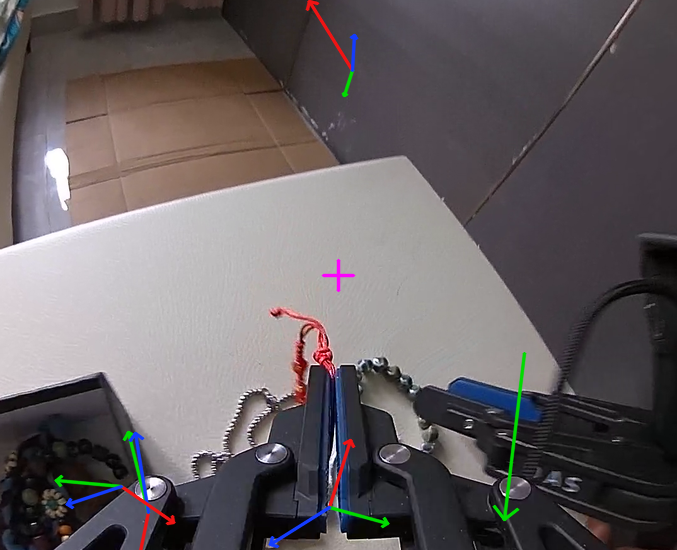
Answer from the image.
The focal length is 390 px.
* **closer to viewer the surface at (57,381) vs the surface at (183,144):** the surface at (57,381)
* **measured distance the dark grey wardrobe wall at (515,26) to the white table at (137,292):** 664 mm
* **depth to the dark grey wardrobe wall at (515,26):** 503 mm
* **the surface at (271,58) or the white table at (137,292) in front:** the white table at (137,292)
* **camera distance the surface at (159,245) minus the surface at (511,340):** -50 mm
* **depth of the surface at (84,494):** 125 mm
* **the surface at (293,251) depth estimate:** 259 mm
